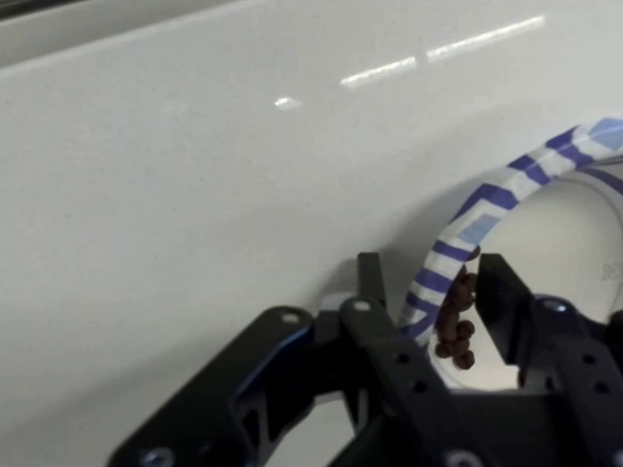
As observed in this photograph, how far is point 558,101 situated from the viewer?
0.167 m

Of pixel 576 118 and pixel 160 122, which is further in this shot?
pixel 576 118

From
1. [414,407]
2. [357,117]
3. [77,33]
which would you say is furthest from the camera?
[357,117]

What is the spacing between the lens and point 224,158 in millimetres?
149

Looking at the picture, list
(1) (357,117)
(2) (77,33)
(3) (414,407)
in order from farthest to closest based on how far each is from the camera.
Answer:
(1) (357,117) → (2) (77,33) → (3) (414,407)

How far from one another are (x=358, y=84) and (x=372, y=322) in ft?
0.249

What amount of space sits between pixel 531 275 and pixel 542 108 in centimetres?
6.8

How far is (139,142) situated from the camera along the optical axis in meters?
0.142

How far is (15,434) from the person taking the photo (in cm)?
16.8

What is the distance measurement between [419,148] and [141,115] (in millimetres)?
89

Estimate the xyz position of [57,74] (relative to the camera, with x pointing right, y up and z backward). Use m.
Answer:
(-0.067, 0.042, -0.131)

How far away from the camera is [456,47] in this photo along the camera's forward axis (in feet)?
0.497

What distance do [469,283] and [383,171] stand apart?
57 millimetres

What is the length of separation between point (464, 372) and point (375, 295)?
9.1cm

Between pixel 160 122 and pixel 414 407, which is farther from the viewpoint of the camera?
pixel 160 122

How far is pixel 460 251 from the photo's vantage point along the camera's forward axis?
0.453 feet

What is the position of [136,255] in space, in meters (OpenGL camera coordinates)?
(-0.055, -0.007, -0.154)

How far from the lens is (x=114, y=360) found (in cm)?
16.6

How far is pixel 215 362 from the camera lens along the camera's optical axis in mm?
103

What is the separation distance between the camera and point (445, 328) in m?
0.186

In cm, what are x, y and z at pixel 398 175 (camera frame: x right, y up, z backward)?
(3.0, 2.0, -16.4)

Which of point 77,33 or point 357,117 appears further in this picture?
point 357,117

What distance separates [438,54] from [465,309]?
0.315 feet
